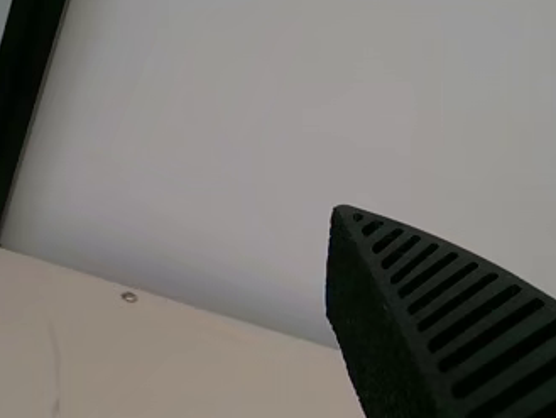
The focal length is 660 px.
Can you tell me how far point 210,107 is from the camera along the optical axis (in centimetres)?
60.5

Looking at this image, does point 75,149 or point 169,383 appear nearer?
point 169,383

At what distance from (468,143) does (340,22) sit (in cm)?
17.5

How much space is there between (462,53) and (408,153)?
4.03 inches

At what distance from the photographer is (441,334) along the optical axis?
3.88 inches

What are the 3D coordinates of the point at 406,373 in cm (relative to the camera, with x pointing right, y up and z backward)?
(1.8, -2.4, -9.8)

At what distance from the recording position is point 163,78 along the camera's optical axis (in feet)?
1.927

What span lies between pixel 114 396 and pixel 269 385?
151mm

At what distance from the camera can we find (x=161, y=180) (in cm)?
61.9

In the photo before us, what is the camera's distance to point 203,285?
66.4cm

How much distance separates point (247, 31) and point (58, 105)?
18.2 centimetres

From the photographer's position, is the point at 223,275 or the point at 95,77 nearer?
the point at 95,77

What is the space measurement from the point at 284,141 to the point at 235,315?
18.8cm

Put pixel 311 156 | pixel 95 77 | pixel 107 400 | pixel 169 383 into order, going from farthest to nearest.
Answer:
1. pixel 311 156
2. pixel 95 77
3. pixel 169 383
4. pixel 107 400

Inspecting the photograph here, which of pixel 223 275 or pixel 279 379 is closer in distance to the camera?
pixel 279 379

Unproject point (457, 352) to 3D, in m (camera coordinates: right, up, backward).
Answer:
(0.025, -0.020, -0.095)

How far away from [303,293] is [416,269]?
582 millimetres

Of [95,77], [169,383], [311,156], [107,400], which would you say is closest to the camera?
[107,400]

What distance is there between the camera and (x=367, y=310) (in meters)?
0.116

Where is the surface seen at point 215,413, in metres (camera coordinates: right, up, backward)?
(-0.047, -0.153, -0.490)

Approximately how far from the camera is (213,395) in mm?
511

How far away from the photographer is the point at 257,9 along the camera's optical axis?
583 millimetres

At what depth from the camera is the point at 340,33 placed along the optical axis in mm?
605
